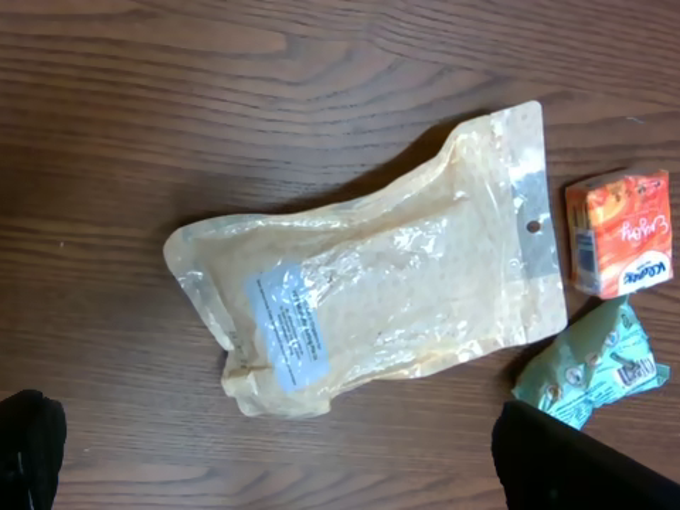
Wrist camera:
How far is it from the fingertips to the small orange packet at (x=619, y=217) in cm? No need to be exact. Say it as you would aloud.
twenty-nine centimetres
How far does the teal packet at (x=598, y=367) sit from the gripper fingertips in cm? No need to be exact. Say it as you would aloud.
thirty centimetres
